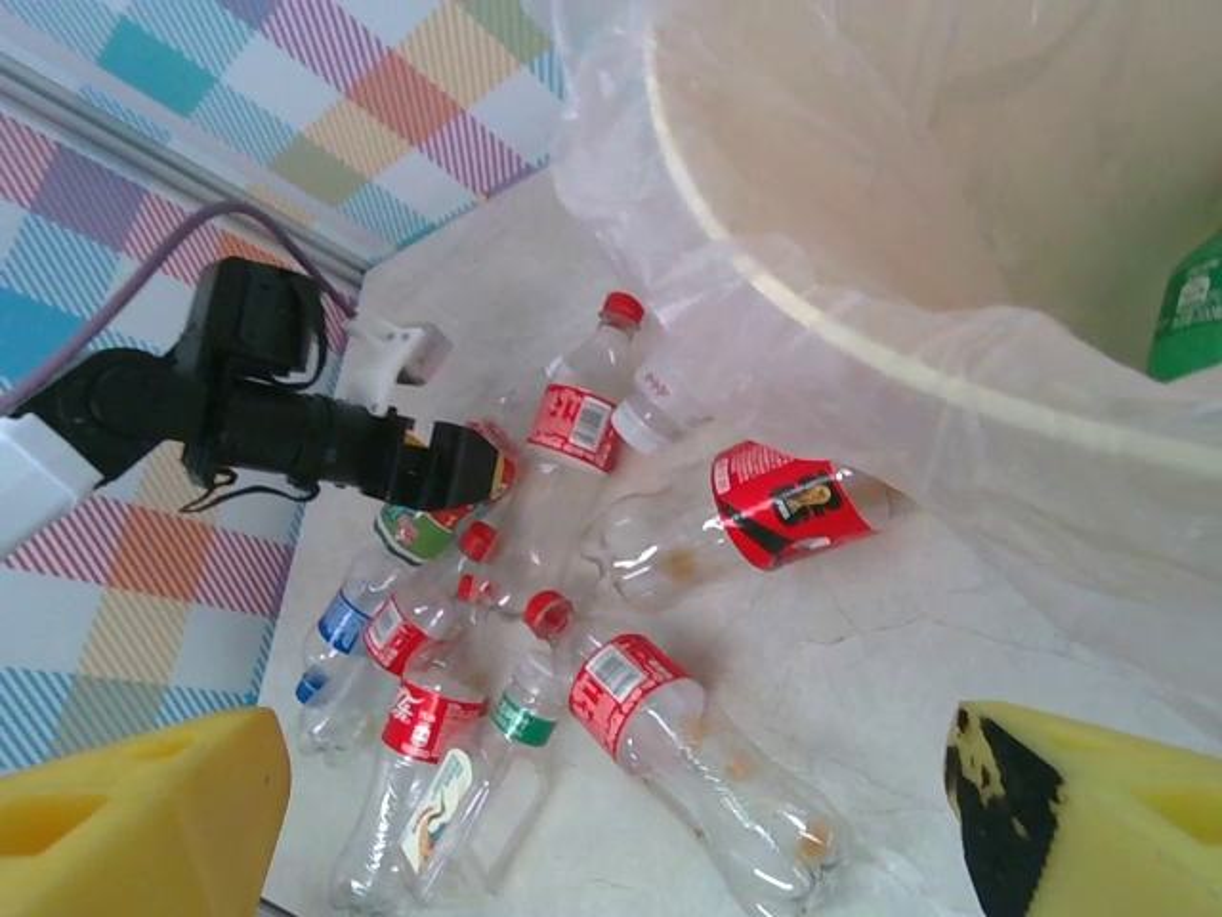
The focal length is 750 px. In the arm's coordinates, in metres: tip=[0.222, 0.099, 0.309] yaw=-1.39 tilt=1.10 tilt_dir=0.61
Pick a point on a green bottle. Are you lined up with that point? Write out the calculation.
Green bottle: pixel (1186, 348)
Spot straight below the gripper: (1093, 816)
Error right in the image ≈ 0.082 m
Error up in the image ≈ 0.146 m
Image right, in the arm's axes = (cos(yaw), sin(yaw)) = (cos(-1.39), sin(-1.39)) = (0.180, -0.984)
Image up, in the arm's axes = (-sin(yaw), cos(yaw)) = (0.984, 0.180)
Move = error right · image right + error up · image up = 0.082 · (0.180, -0.984) + 0.146 · (0.984, 0.180) = (0.158, -0.054) m
New position = tip + move = (0.222, 0.099) + (0.158, -0.054) = (0.380, 0.045) m
Length of the move = √(0.158² + (-0.054)²) = 0.167 m
Lined up (within 0.02 m)? 0.167 ≥ 0.02, so no
